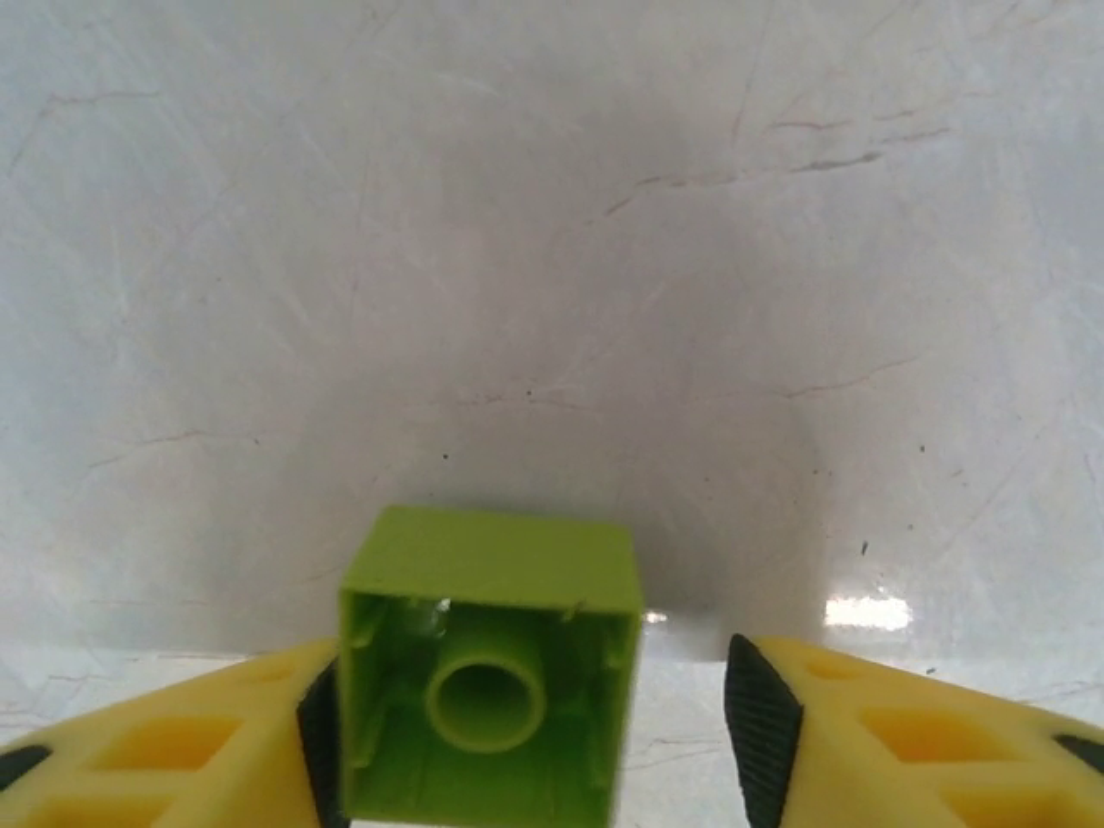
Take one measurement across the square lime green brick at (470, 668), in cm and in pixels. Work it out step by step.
True size ≈ 3.2 cm
Edges: (341, 660), (630, 679)
Apparent size = √((630 − 341)² + (679 − 660)²) = 290 px
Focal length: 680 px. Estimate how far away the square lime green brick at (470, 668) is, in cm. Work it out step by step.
Depth = focal length × true size ÷ apparent size = 680 × 3.2 ÷ 290 = 7.5 cm
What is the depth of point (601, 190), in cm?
7.9
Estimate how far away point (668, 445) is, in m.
0.089
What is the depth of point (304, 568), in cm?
9.5
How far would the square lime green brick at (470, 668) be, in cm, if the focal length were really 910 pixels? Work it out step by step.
Depth = focal length × true size ÷ apparent size = 910 × 3.2 ÷ 290 = 10.0 cm
